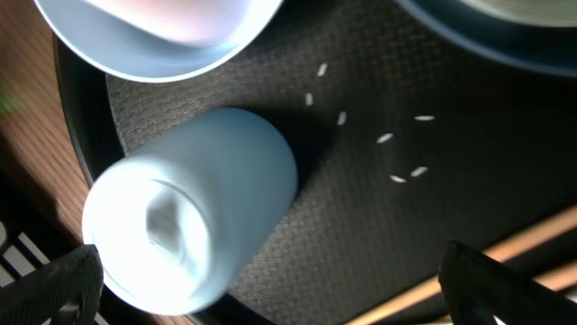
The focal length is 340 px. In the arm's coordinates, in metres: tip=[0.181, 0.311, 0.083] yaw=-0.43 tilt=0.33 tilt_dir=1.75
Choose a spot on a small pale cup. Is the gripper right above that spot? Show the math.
Small pale cup: at (187, 221)
Going straight down, the gripper lands at: (301, 187)
Gap right in the picture ≈ -0.027 m
Gap up in the picture ≈ 0.009 m, after correcting for the viewing angle (in raw pixels, the point is below the landing spot)
Picture right, in the arm's axes = (cos(yaw), sin(yaw)) = (cos(-0.43), sin(-0.43)) = (0.909, -0.417)
Picture up, in the arm's axes = (-sin(yaw), cos(yaw)) = (0.417, 0.909)
Move = gap right × picture right + gap up × picture up = -0.027 × (0.909, -0.417) + 0.009 × (0.417, 0.909) = (-0.021, 0.019) m
New position = tip + move = (0.181, 0.311) + (-0.021, 0.019) = (0.160, 0.330) m
Length of the move = √((-0.021)² + 0.019²) = 0.028 m
Lined up (within 0.02 m)? 0.028 ≥ 0.02, so no
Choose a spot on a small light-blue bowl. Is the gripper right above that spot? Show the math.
Small light-blue bowl: at (133, 49)
Going straight down, the gripper lands at: (301, 187)
Gap right in the picture ≈ -0.073 m
Gap up in the picture ≈ 0.069 m
Picture right, in the arm's axes = (cos(yaw), sin(yaw)) = (cos(-0.43), sin(-0.43)) = (0.909, -0.417)
Picture up, in the arm's axes = (-sin(yaw), cos(yaw)) = (0.417, 0.909)
Move = gap right × picture right + gap up × picture up = -0.073 × (0.909, -0.417) + 0.069 × (0.417, 0.909) = (-0.038, 0.093) m
New position = tip + move = (0.181, 0.311) + (-0.038, 0.093) = (0.143, 0.404) m
Length of the move = √((-0.038)² + 0.093²) = 0.100 m
Lined up (within 0.02 m)? 0.100 ≥ 0.02, so no
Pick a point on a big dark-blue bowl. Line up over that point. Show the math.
Big dark-blue bowl: at (523, 13)
Going straight down, the gripper lands at: (301, 187)
Gap right in the picture ≈ 0.092 m
Gap up in the picture ≈ 0.084 m
Picture right, in the arm's axes = (cos(yaw), sin(yaw)) = (cos(-0.43), sin(-0.43)) = (0.909, -0.417)
Picture up, in the arm's axes = (-sin(yaw), cos(yaw)) = (0.417, 0.909)
Move = gap right × picture right + gap up × picture up = 0.092 × (0.909, -0.417) + 0.084 × (0.417, 0.909) = (0.119, 0.038) m
New position = tip + move = (0.181, 0.311) + (0.119, 0.038) = (0.300, 0.349) m
Length of the move = √(0.119² + 0.038²) = 0.125 m
Lined up before the move (within 0.02 m)? 0.125 ≥ 0.02, so no
